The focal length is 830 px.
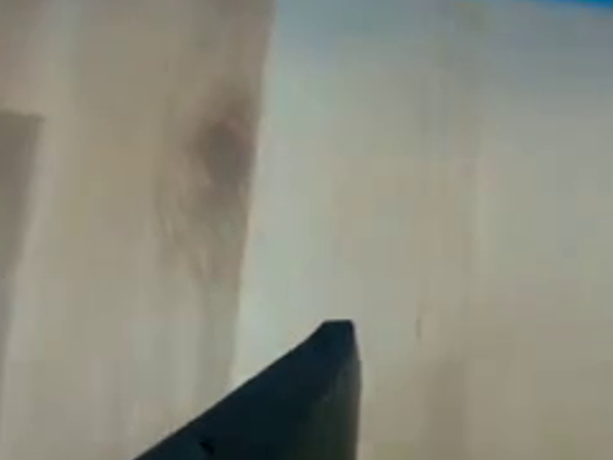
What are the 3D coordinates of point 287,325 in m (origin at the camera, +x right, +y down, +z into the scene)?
(-0.003, 0.018, 0.161)

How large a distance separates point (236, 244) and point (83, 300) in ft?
0.101

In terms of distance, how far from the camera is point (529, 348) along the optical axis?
0.155m

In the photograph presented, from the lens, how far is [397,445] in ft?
0.505

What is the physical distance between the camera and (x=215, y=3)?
17.6cm

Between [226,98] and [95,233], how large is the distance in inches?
1.45

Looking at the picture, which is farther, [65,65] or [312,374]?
[65,65]

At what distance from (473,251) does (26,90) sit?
0.315 feet

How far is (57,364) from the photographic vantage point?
16.4 cm

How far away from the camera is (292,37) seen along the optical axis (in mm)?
172

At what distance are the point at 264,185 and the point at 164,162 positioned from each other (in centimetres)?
2.0

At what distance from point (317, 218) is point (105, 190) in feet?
0.139

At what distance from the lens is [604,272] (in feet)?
0.511

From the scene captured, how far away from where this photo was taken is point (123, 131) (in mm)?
172

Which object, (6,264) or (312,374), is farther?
(6,264)

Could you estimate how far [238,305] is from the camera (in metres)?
0.162

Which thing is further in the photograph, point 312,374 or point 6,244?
point 6,244

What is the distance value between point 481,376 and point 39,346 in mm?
84

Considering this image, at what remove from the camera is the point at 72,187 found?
171 mm

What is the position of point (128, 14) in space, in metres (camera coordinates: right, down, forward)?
(-0.036, -0.045, 0.177)

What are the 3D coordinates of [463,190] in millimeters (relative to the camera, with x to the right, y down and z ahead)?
(31, -8, 162)
